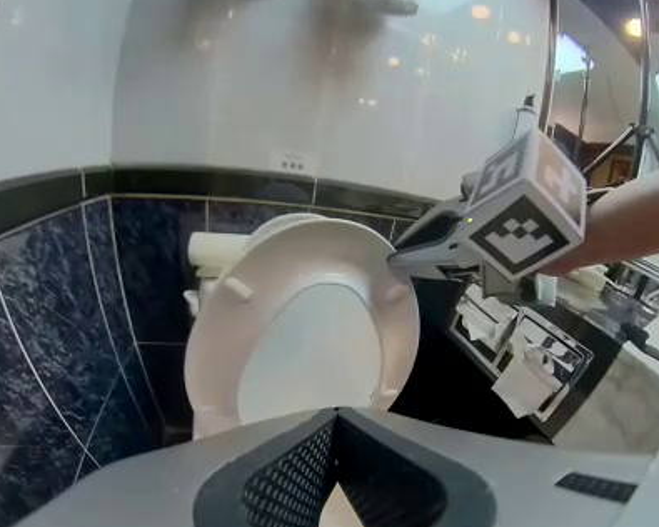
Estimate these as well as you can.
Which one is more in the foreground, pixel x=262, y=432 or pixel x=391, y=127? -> pixel x=262, y=432
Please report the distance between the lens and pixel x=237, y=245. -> 51.1 cm
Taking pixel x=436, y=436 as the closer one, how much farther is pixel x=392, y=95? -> 46.1 cm
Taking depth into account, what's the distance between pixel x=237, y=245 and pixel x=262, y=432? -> 47.2 cm
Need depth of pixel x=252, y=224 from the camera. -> 57.2 cm
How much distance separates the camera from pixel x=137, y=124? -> 42.5 cm
